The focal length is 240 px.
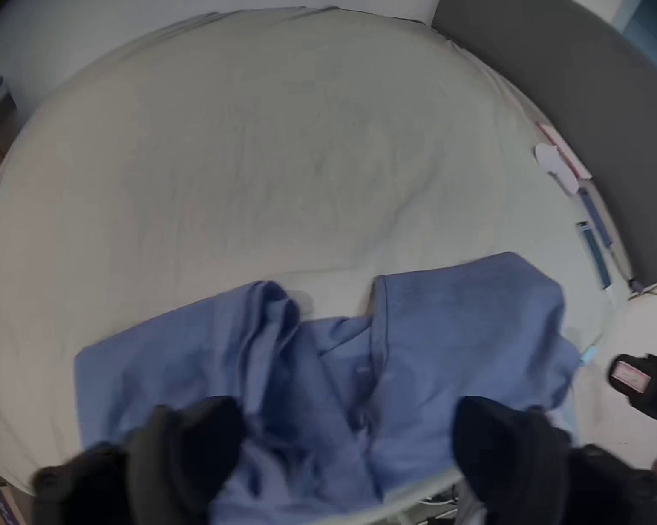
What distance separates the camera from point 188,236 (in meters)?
0.20

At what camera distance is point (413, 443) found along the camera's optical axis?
0.457 feet

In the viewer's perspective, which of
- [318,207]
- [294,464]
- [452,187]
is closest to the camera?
[294,464]

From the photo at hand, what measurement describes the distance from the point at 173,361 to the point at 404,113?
42.9cm

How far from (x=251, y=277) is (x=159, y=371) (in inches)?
4.29

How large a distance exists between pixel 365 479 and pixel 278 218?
229mm

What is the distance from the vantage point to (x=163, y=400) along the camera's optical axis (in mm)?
137

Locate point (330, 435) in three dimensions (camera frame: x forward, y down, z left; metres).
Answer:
(0.140, 0.120, 0.000)

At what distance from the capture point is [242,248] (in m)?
0.21

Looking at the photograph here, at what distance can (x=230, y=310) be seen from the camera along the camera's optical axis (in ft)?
0.54

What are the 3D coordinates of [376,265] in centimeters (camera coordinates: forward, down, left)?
(21.8, 0.2, -4.3)

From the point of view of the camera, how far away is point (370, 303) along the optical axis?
0.20 m

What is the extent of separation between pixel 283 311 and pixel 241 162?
17.4 cm

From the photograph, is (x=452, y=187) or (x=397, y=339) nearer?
(x=397, y=339)

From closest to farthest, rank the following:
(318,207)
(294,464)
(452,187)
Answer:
(294,464), (318,207), (452,187)

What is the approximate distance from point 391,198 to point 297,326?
16.8 cm

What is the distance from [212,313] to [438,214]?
248 millimetres

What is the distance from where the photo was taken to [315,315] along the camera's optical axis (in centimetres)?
19.2

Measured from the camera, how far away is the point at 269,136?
10.41 inches

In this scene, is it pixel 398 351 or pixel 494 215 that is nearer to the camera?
pixel 398 351

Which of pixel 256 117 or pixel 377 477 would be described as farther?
pixel 256 117

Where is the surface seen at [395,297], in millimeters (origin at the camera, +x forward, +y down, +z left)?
(194, 29, -55)

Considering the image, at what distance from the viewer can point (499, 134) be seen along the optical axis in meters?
0.38
